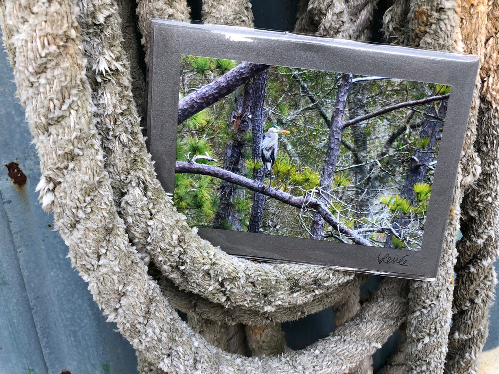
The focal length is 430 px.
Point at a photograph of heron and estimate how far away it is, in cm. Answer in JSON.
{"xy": [307, 151], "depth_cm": 24.0}
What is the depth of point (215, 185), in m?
0.243
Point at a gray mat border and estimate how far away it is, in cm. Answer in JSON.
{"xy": [322, 61], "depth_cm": 22.7}
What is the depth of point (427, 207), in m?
0.248
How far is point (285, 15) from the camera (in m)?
0.308
